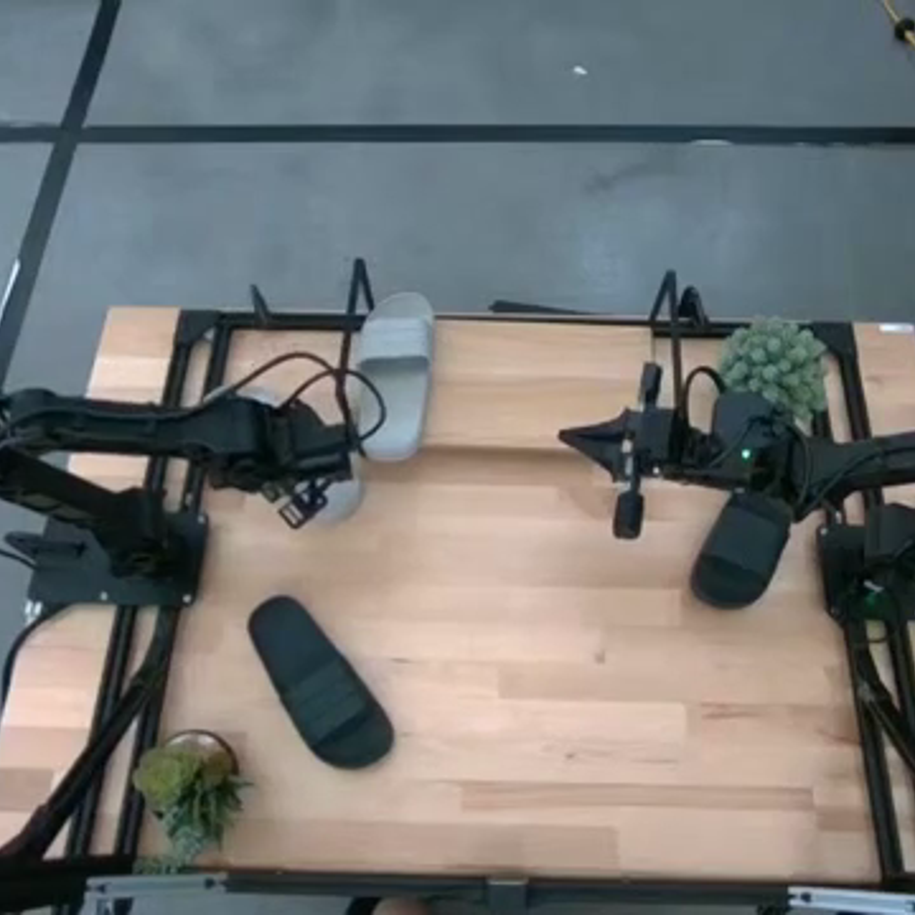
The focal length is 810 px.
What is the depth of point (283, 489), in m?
0.978
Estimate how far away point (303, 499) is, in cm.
97.7
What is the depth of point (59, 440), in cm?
70.4
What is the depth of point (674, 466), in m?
0.792
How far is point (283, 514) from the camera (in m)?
0.975
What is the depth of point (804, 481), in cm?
81.0
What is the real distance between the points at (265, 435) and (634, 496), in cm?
37.7
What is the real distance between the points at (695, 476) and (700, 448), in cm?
3.0
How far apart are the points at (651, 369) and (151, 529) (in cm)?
58.5
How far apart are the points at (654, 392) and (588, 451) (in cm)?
9.3
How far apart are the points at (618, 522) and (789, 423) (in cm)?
19.2
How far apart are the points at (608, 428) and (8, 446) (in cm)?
56.6
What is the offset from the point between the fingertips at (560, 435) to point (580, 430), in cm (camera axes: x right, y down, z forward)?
2.1, -0.5, -1.0
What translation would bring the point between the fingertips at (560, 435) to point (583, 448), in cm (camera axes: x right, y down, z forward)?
2.4, 1.4, -1.5
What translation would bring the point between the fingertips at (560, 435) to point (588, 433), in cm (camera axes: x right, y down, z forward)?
2.9, -0.2, -1.2
